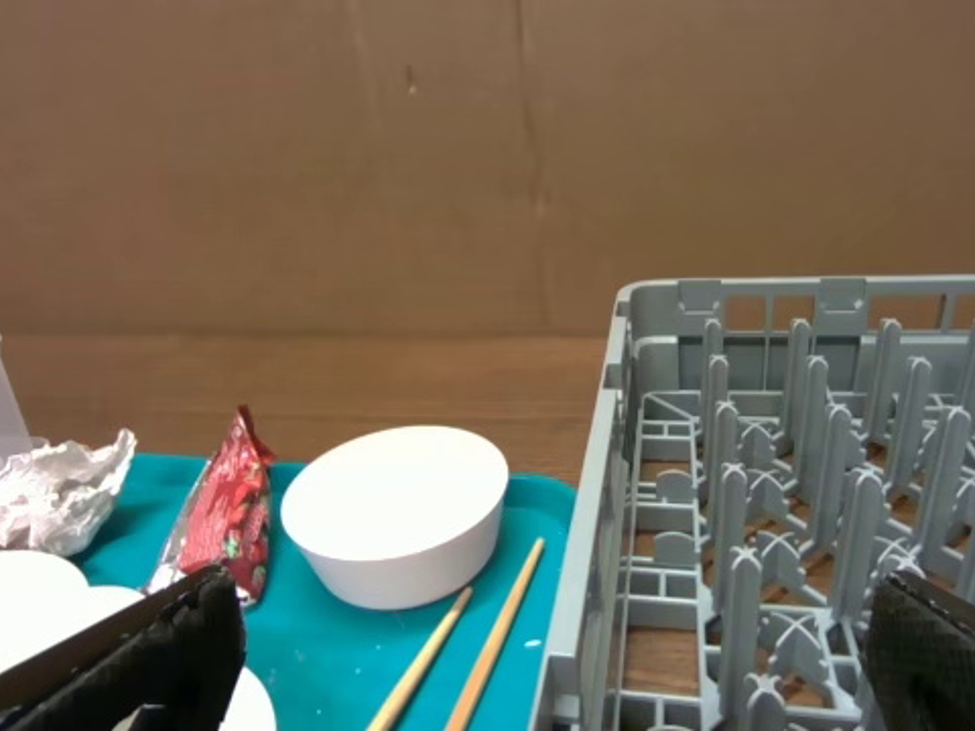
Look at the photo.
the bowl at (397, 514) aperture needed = 110 millimetres.
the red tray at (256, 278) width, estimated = No red tray in this image.
